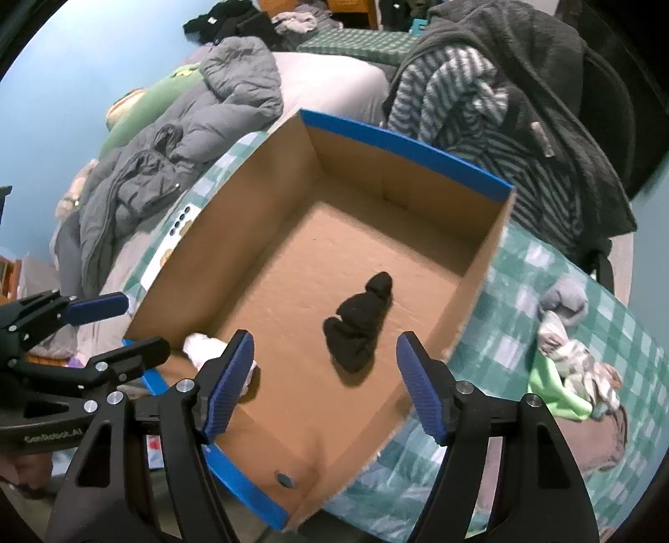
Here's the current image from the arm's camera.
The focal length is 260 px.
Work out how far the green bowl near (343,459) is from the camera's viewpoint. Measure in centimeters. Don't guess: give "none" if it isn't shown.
none
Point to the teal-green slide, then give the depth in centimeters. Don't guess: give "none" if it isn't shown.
none
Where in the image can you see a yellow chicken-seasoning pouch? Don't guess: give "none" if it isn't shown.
none
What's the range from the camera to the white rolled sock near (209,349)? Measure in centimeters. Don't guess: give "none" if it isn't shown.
24.6 centimetres
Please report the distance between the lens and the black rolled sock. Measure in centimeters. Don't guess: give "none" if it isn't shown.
22.2 centimetres
